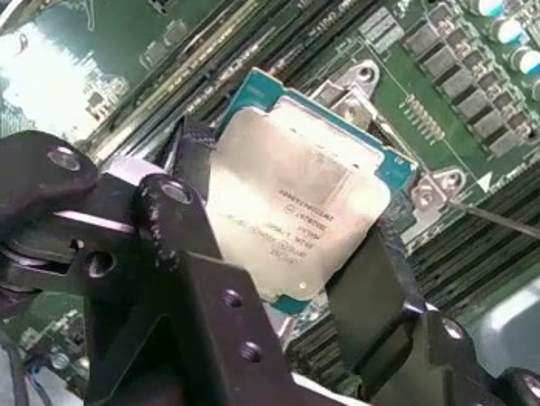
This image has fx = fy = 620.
How far is the cpu at x=294, y=216 from the point at x=534, y=239? Reply in plain English.
The cpu at x=294, y=216 and the point at x=534, y=239 are 0.151 m apart.
What distance separates the point at x=387, y=143 from the point at x=110, y=151? Reply in plain English.
The direct distance between the point at x=387, y=143 and the point at x=110, y=151 works out to 0.105 m.
Can you tell how far the point at x=461, y=98 is from the camera? Reply in plain English.
The photo places the point at x=461, y=98 at a depth of 0.228 m.
What's the z-distance of the point at x=102, y=134 from the camera? Reply in plain English.
The z-distance from the camera to the point at x=102, y=134 is 0.229 m.
Does the camera see the point at x=387, y=143 from a shorter distance than the cpu at x=294, y=216?
No
